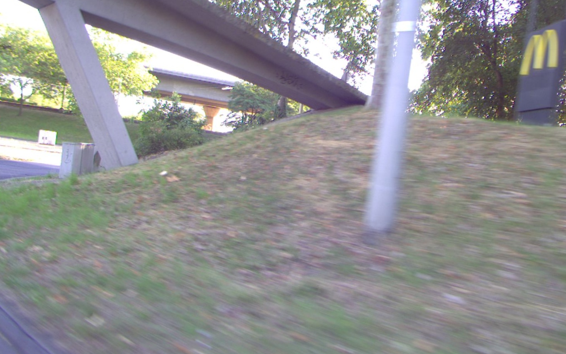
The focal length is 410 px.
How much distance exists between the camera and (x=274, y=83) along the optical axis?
1543 centimetres

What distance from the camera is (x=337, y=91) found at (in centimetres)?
1703

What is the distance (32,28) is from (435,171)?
76.6 metres

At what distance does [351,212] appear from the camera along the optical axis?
5860 mm

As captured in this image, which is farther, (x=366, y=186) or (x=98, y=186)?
(x=98, y=186)

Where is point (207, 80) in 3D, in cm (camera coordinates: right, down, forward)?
(-1382, -1725, 7729)

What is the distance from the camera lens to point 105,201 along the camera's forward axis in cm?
798

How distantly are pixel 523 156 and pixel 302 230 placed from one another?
12.9ft

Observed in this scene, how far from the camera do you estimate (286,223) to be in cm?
597

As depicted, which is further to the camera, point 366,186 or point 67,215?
point 67,215

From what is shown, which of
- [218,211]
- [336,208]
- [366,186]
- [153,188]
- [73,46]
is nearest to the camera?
[336,208]

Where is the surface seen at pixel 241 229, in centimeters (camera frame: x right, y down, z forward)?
(-60, 73, 606)

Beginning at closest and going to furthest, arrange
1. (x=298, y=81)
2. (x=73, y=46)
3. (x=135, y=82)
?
(x=73, y=46), (x=298, y=81), (x=135, y=82)

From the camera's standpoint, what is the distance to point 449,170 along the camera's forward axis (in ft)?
21.6

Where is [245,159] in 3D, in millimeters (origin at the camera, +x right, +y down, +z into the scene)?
(-882, -396, 9798)

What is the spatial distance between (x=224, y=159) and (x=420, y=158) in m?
4.78

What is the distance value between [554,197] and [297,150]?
5217mm

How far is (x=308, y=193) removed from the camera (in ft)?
22.0

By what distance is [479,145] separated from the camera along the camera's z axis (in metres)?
7.27

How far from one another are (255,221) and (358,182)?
74.3 inches

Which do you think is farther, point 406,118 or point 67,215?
point 67,215

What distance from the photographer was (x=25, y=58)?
201 feet

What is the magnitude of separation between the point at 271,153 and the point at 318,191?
3.13 metres
